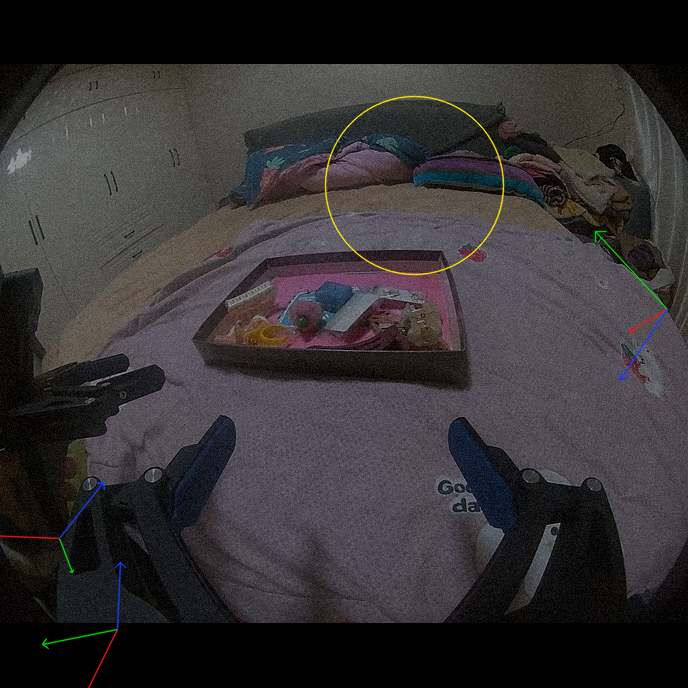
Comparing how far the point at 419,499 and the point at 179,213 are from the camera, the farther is the point at 179,213.
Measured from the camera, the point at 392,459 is 19cm away.
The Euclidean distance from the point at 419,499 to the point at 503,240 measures 54cm.
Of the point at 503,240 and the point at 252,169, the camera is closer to the point at 503,240.
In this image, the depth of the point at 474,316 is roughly 29cm.
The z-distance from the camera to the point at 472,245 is 45cm.
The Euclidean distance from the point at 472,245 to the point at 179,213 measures 270cm.
